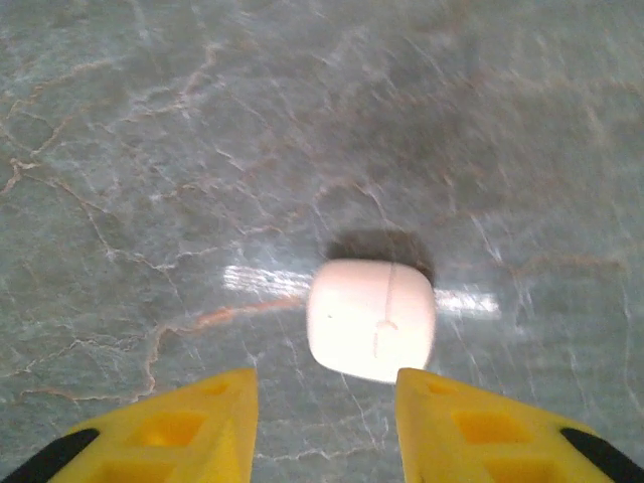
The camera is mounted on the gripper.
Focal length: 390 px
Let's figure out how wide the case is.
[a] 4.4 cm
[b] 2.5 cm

a

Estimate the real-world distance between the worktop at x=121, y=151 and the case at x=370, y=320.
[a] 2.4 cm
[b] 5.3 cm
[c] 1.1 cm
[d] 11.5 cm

d

